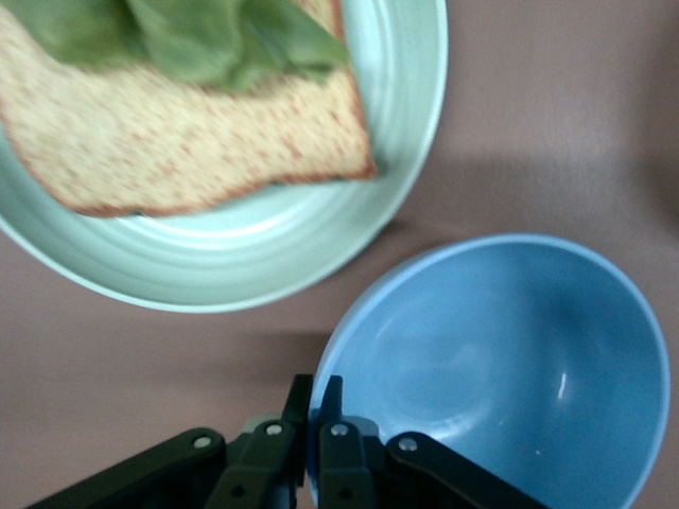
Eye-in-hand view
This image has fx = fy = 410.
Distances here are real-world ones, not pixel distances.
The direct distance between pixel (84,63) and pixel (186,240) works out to 3.0 inches.
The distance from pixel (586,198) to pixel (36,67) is 9.3 inches.
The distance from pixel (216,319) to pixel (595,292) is 6.4 inches.
